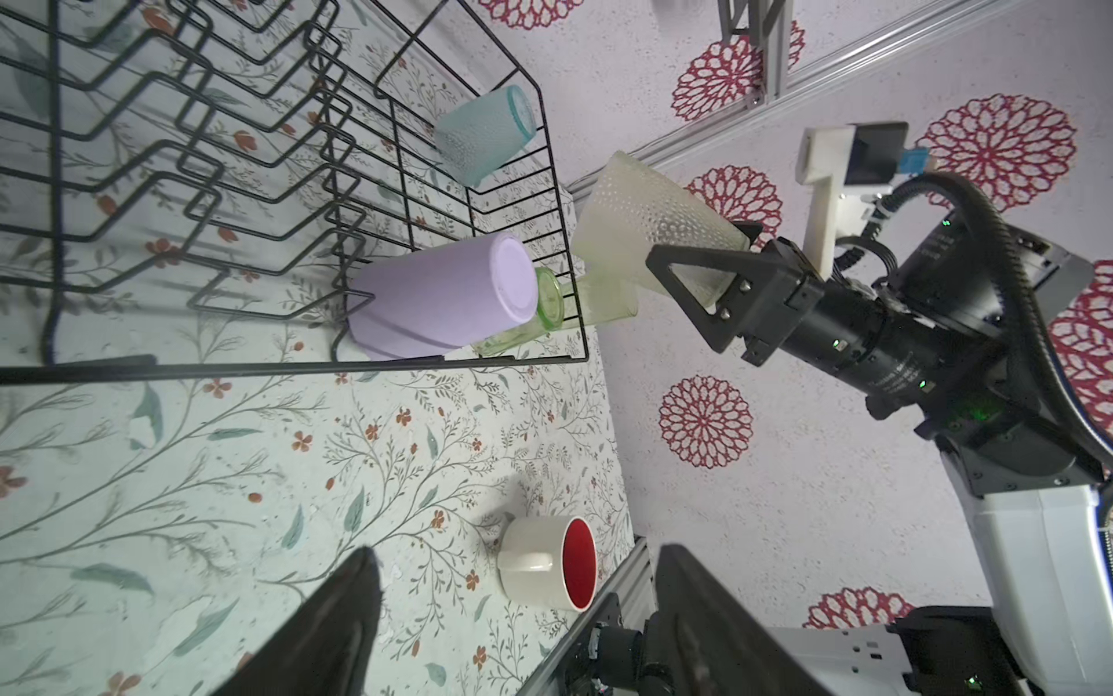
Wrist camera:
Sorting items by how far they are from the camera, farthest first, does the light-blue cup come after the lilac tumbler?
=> no
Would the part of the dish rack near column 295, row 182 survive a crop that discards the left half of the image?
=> no
